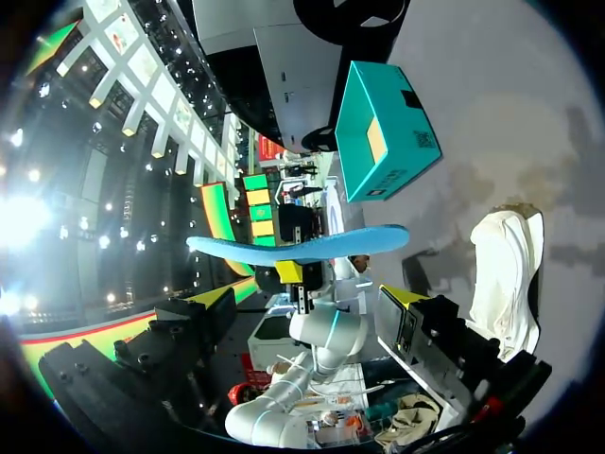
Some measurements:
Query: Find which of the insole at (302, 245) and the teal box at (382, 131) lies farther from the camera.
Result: My answer is the teal box.
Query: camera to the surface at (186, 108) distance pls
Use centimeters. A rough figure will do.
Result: Maybe 555cm.
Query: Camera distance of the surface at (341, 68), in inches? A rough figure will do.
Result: Depth: 67in.
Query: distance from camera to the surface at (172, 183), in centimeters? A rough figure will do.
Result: It's roughly 555cm from the lens.
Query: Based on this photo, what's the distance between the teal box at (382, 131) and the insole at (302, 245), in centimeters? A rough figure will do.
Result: Around 29cm, point to point.
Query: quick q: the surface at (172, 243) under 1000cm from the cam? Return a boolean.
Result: True
